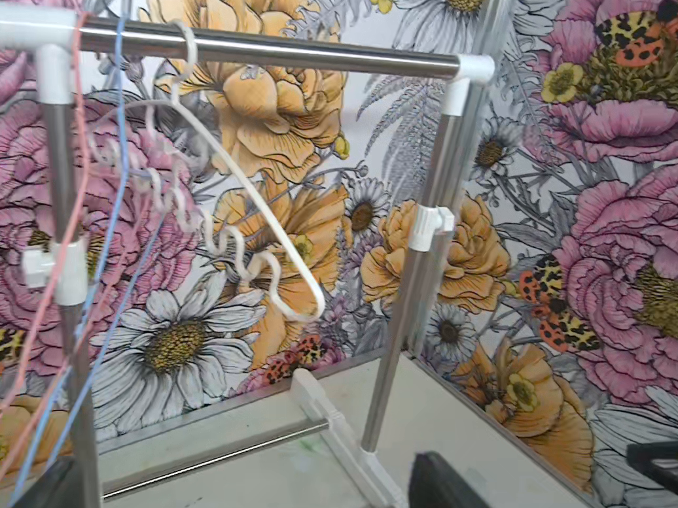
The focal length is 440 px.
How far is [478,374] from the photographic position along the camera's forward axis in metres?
0.986

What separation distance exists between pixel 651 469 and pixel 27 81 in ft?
2.109

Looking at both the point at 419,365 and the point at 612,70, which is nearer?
the point at 612,70

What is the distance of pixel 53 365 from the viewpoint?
554 millimetres

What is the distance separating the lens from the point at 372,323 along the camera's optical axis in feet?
3.258

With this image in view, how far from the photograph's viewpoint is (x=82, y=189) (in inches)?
11.35

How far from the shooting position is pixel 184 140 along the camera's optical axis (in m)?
0.563

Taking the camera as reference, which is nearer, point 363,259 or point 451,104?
point 451,104

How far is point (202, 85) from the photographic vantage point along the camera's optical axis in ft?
1.816

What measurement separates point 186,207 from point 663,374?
0.728 meters

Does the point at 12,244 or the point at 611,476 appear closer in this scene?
the point at 12,244

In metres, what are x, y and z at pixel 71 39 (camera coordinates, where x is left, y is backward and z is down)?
(0.175, -0.257, -0.133)

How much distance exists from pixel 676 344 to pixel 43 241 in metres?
0.874

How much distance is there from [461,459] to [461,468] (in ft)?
0.067

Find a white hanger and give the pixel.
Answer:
(275, 226)

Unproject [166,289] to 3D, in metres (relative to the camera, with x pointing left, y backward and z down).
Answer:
(0.260, -0.625, 0.050)

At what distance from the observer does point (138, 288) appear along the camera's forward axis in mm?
595

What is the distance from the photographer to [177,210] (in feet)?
1.924
